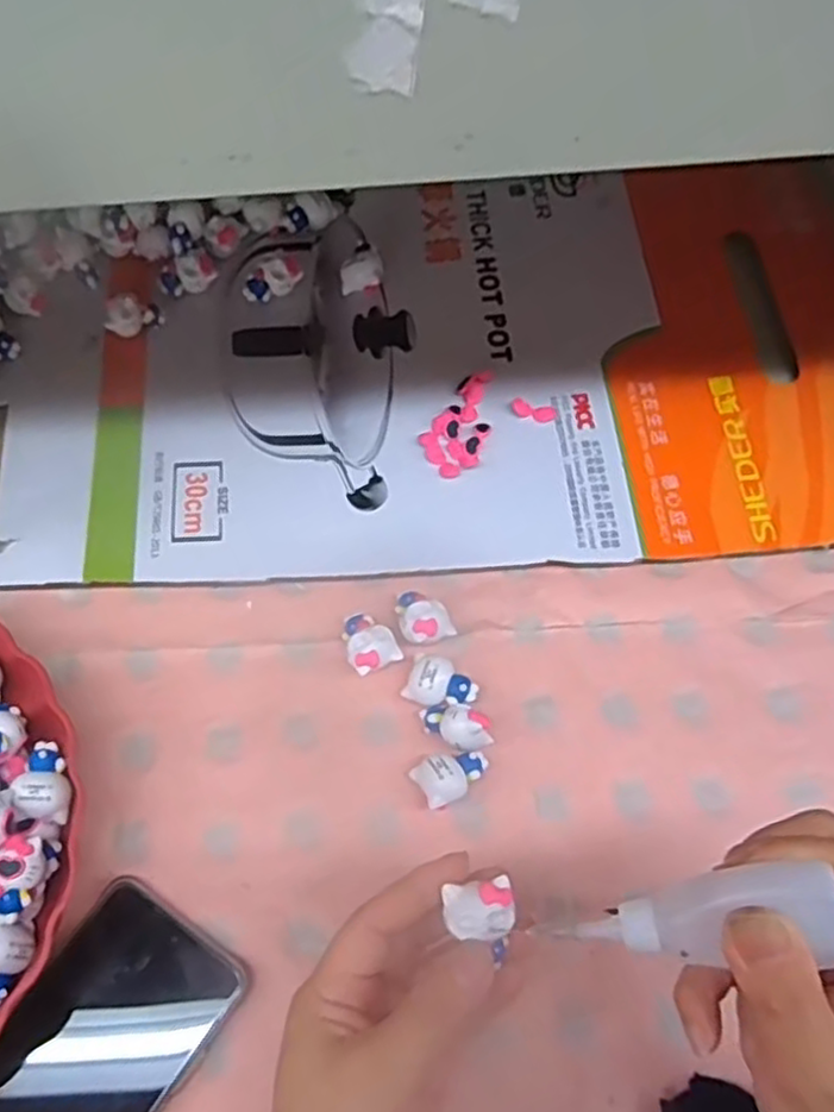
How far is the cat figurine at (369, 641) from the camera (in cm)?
39.8
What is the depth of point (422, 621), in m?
0.40
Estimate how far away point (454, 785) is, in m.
0.36
